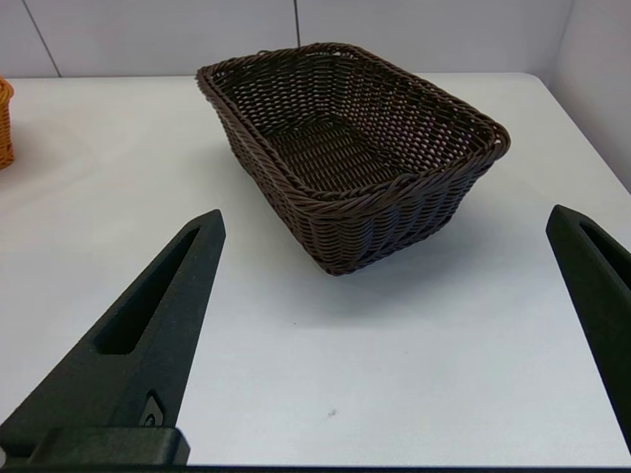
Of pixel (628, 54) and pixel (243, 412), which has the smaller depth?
pixel (243, 412)
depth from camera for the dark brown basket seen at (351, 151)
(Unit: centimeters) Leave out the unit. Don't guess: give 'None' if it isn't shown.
49.9
